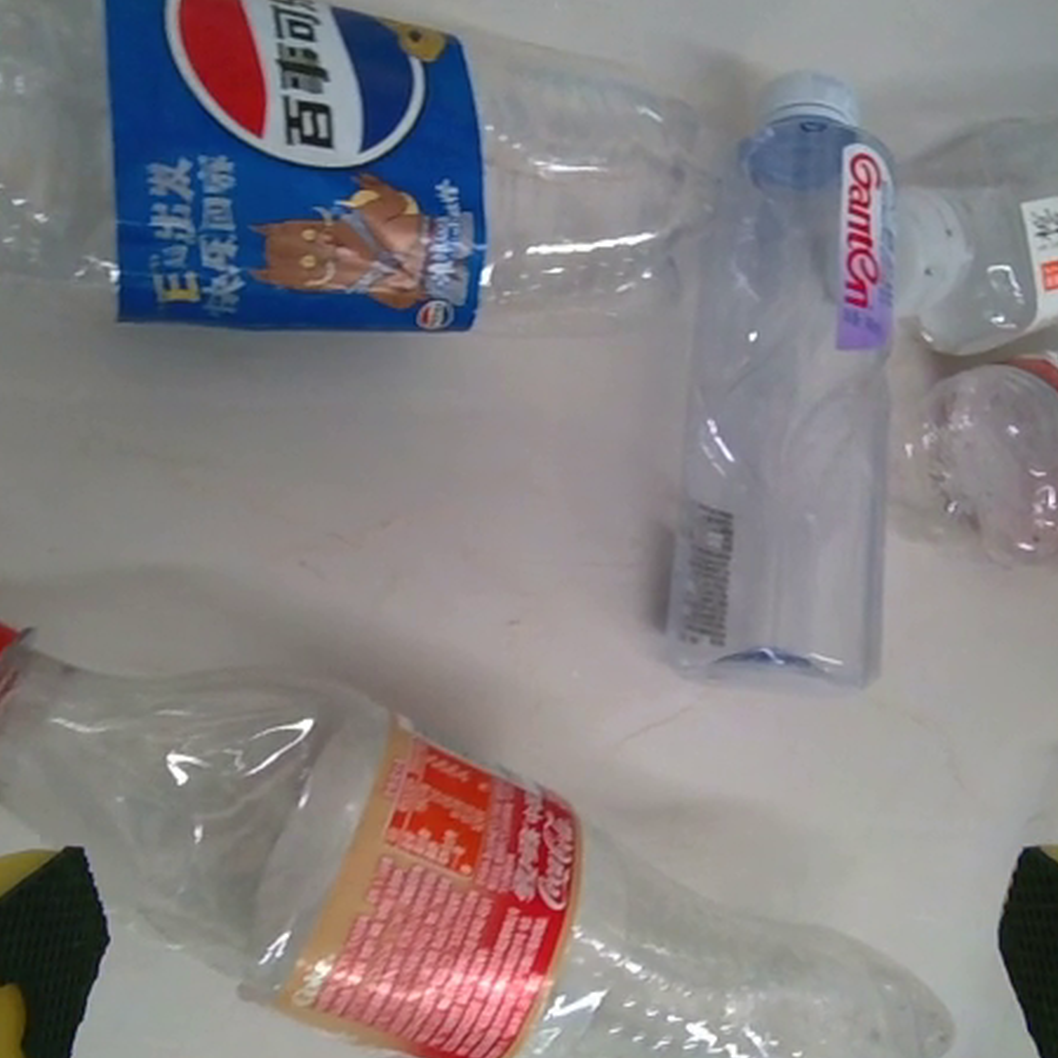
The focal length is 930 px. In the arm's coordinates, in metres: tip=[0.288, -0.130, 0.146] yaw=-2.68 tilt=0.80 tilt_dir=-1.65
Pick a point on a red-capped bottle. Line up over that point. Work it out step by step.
Red-capped bottle: pixel (365, 894)
Spot straight below the gripper: (336, 838)
Error right in the image ≈ 0.005 m
Error up in the image ≈ -0.009 m
Image right, in the arm's axes = (cos(yaw), sin(yaw)) = (cos(-2.68), sin(-2.68)) = (-0.895, -0.445)
Image up, in the arm's axes = (-sin(yaw), cos(yaw)) = (0.445, -0.895)
Move = error right × image right + error up × image up = 0.005 × (-0.895, -0.445) + (-0.009) × (0.445, -0.895) = (-0.008, 0.006) m
New position = tip + move = (0.288, -0.130) + (-0.008, 0.006) = (0.280, -0.124) m
Distance to move = √((-0.008)² + 0.006²) = 0.010 m
Lined up before the move (within 0.02 m)? 0.010 < 0.02, so yes
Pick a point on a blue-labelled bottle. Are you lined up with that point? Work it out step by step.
Blue-labelled bottle: pixel (295, 156)
Spot straight below the gripper: (336, 838)
Error right in the image ≈ -0.012 m
Error up in the image ≈ 0.132 m
Image right, in the arm's axes = (cos(yaw), sin(yaw)) = (cos(-2.68), sin(-2.68)) = (-0.895, -0.445)
Image up, in the arm's axes = (-sin(yaw), cos(yaw)) = (0.445, -0.895)
Move = error right × image right + error up × image up = -0.012 × (-0.895, -0.445) + 0.132 × (0.445, -0.895) = (0.069, -0.113) m
New position = tip + move = (0.288, -0.130) + (0.069, -0.113) = (0.357, -0.243) m
Distance to move = √(0.069² + (-0.113)²) = 0.132 m
Lined up (within 0.02 m)? 0.132 ≥ 0.02, so no
